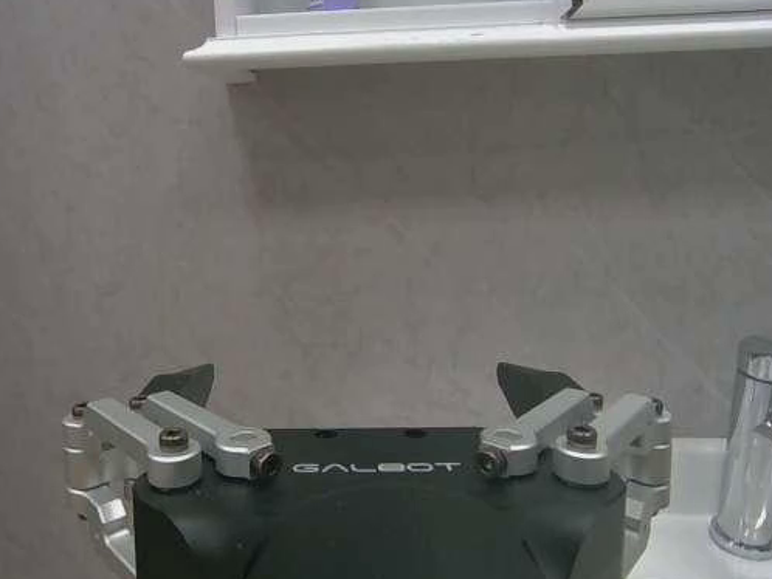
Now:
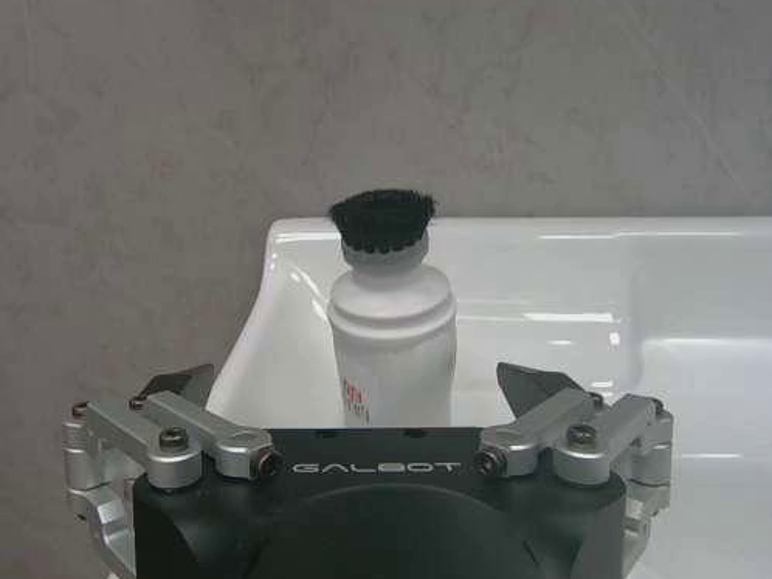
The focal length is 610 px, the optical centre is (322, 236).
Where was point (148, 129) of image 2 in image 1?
[237, 380]
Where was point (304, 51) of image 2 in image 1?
[336, 340]
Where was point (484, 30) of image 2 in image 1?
[438, 332]
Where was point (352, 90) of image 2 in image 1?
[363, 362]
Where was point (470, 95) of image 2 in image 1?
[431, 366]
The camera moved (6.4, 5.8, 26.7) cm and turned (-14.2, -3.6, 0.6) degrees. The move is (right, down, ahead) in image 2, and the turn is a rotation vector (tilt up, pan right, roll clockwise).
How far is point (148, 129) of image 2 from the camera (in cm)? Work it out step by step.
In image 1: (237, 380)
Lens distortion: small
Without the rotation = (237, 380) rotated by (14.2, 3.6, -0.6) degrees = (278, 226)
Parallax in x = 278 − 148 = 130 px
Pixels from centre = 278 − 322 = -44 px
Depth = (focal length × move right − pixels from centre × move ahead) / parallax = (610 × 6.4 − (-44) × 26.7) / 130 = (3904 − (-1174.8)) / 130 = 5078.8 / 130 = 39.1 cm
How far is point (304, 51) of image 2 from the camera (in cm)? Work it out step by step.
In image 1: (336, 340)
Lens distortion: small
Without the rotation = (336, 340) rotated by (14.2, 3.6, -0.6) degrees = (375, 187)
Parallax in y = 187 − 51 = 136 px
Pixels from centre = 187 − 236 = -49 px
Depth = (focal length × move down − pixels from centre × move ahead) / parallax = (610 × 5.8 − (-49) × 26.7) / 136 = (3538 − (-1308.3)) / 136 = 4846.3 / 136 = 35.6 cm
